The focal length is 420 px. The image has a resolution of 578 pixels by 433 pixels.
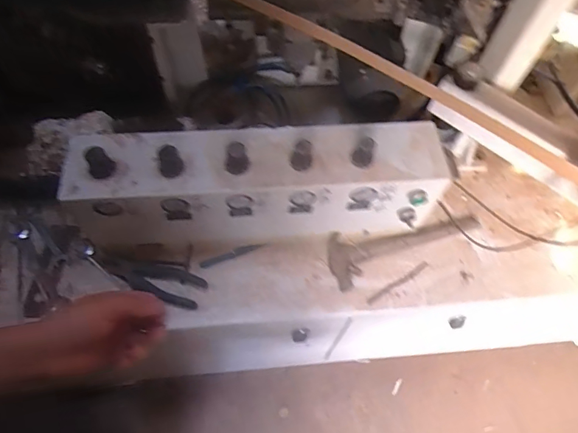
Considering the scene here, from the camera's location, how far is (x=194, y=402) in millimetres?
1134

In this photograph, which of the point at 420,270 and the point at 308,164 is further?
the point at 420,270

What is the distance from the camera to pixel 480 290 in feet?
2.469

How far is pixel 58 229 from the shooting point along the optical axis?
0.772m

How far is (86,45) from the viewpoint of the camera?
29.03 inches

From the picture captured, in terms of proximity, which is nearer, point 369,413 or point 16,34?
point 16,34

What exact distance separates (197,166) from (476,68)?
452 millimetres

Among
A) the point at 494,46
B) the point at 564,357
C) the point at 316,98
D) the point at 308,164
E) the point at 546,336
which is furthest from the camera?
the point at 564,357

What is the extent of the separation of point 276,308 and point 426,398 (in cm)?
70.7

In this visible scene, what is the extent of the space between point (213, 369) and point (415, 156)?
0.696 metres

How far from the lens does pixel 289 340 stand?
2.817 feet

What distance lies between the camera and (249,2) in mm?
633

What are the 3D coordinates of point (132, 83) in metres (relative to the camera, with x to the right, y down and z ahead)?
(-0.326, -0.278, 0.882)

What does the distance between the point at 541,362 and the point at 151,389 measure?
1122 millimetres

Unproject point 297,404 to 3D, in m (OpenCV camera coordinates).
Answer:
(0.025, 0.519, 1.171)

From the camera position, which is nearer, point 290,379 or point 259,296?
point 259,296

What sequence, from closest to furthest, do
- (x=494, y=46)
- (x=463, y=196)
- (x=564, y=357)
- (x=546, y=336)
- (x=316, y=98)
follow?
1. (x=494, y=46)
2. (x=463, y=196)
3. (x=316, y=98)
4. (x=546, y=336)
5. (x=564, y=357)

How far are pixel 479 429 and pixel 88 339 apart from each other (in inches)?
45.10

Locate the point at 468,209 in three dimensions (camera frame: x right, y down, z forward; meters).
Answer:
(0.372, -0.015, 0.869)

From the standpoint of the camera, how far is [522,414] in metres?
1.184

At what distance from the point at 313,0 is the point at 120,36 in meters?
0.334

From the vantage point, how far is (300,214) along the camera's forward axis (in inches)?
27.95

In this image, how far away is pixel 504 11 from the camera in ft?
2.299
